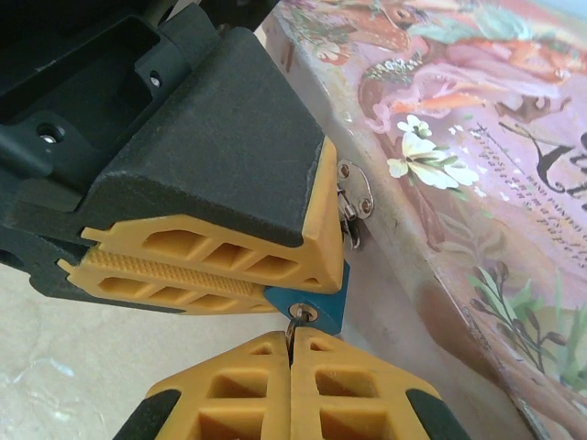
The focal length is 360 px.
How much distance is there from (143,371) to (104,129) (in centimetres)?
14.5

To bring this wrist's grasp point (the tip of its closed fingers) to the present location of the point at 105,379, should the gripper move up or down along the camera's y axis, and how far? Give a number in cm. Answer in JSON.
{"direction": "down", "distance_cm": 3.9}

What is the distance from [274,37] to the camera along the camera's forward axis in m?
0.183

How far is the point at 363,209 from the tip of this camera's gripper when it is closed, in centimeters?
6.7

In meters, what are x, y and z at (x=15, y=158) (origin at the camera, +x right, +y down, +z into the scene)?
(-0.039, -0.009, 0.050)

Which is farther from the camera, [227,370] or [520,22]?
[520,22]

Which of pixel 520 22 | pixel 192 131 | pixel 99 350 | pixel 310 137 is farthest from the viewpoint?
pixel 520 22

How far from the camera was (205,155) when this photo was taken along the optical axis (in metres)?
0.065

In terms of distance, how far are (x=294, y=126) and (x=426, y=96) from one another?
10.8 centimetres

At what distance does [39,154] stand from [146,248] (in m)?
0.026

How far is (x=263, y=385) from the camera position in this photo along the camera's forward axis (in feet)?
0.241

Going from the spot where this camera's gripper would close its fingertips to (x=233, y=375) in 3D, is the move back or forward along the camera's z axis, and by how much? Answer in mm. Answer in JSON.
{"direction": "back", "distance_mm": 21}

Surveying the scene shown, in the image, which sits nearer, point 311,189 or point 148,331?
point 311,189

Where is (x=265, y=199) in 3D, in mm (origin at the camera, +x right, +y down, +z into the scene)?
(-6, -4, 70)

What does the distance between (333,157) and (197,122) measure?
37 mm

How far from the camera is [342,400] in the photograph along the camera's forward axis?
0.061 metres

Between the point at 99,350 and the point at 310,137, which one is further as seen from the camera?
the point at 99,350

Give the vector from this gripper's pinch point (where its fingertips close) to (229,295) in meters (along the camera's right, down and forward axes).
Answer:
(-0.018, -0.015, 0.001)

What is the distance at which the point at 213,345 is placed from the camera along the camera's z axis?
0.179 metres

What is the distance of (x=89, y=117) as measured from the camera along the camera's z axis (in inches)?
2.40

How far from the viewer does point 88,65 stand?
0.064 m

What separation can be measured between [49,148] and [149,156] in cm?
1.4

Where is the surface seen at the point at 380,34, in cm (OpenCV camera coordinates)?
(4.5, -9.8, 18.9)

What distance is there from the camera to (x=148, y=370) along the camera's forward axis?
170mm

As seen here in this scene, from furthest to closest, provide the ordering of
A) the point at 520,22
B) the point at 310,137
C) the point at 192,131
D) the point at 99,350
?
the point at 520,22 > the point at 99,350 > the point at 310,137 > the point at 192,131

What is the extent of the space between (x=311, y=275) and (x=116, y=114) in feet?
0.173

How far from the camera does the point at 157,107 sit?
68 mm
